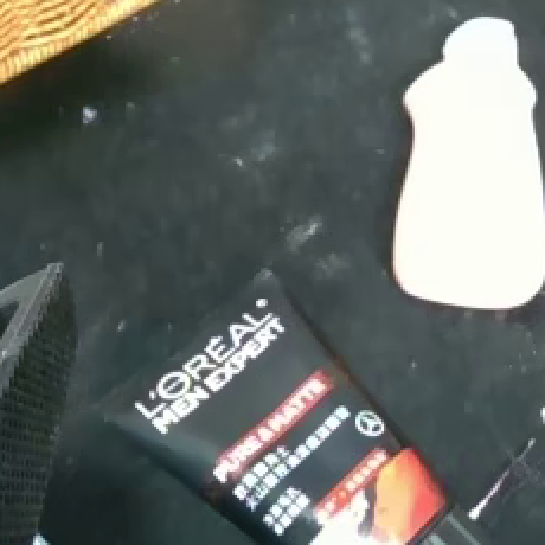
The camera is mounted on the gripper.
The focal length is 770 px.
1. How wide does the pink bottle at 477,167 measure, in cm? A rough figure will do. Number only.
5
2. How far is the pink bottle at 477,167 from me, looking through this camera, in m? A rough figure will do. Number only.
0.27
